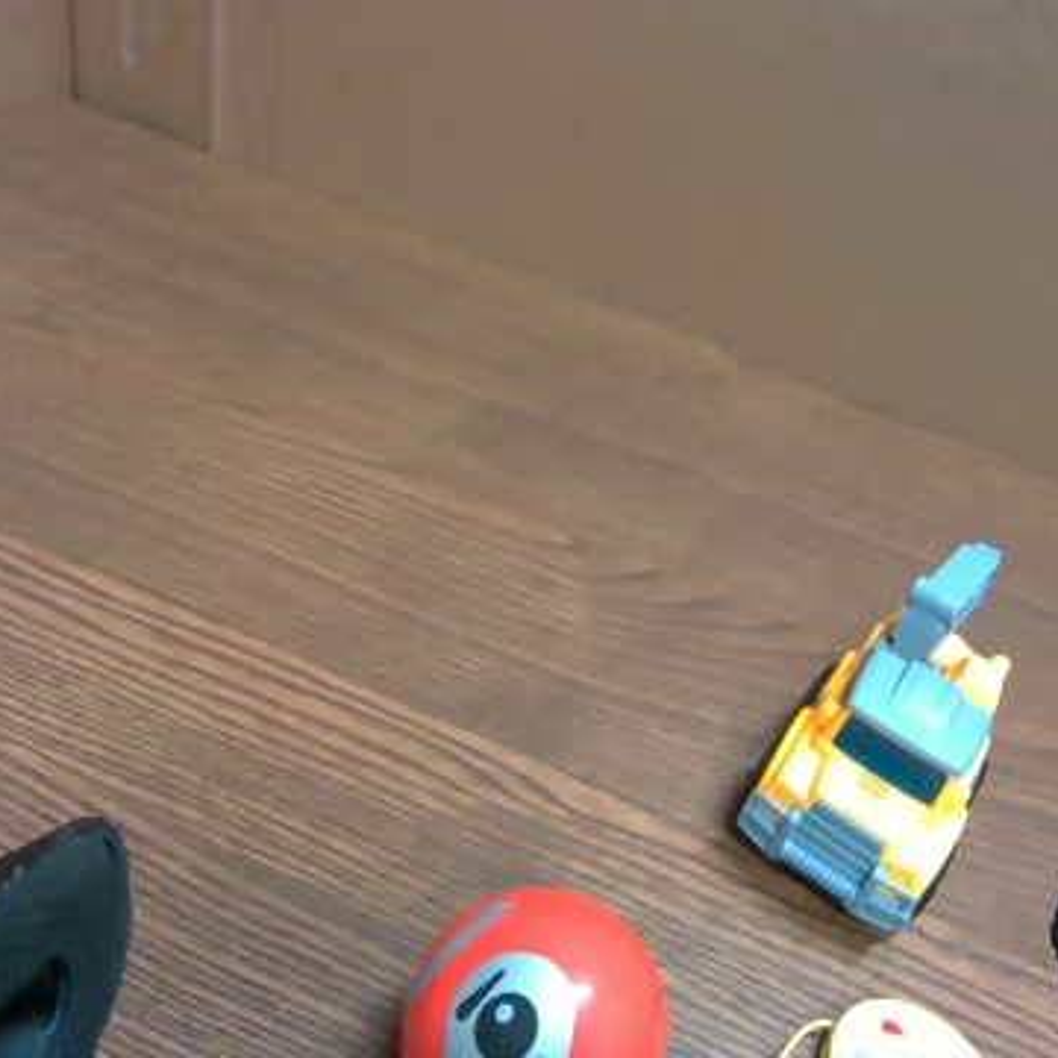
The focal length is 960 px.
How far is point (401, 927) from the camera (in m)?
0.252
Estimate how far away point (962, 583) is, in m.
0.307
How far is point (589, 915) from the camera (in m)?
0.211
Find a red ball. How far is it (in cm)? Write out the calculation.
Position in the image: (542, 980)
Edge pixels: (421, 972), (656, 972)
Apparent span = 656 - 421 = 235 px
True span ≈ 5.0 cm
Distance from the camera = focal length · true span / apparent span = 960 · 5.0 / 235 = 20.4 cm
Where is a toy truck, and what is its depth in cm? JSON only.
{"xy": [853, 812], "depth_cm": 27.0}
